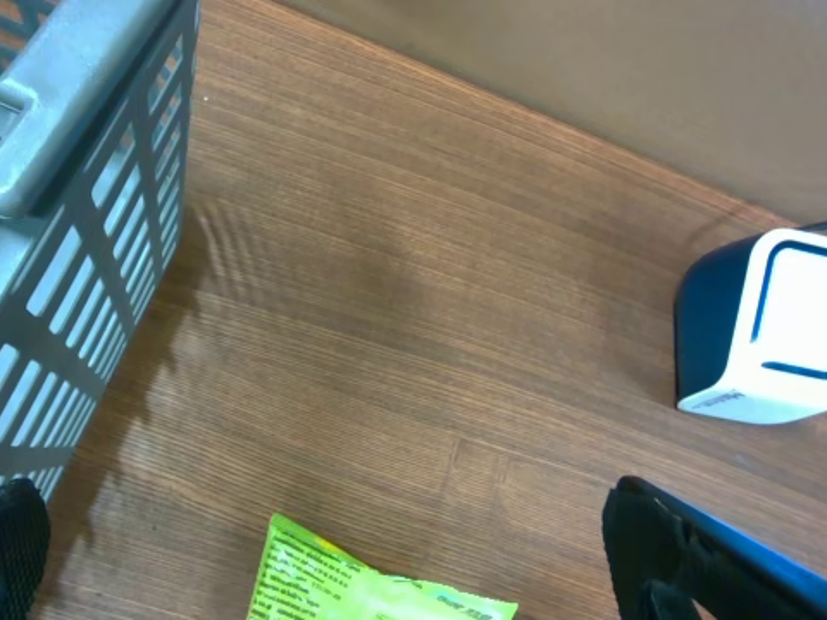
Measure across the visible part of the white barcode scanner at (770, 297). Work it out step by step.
Real size ≈ 13.8 cm
Endpoints: (749, 421), (783, 229)
Apparent size = √((783 − 749)² + (421 − 229)²) = 195 px
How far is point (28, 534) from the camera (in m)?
0.090
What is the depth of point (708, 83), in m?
0.397
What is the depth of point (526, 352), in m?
0.405
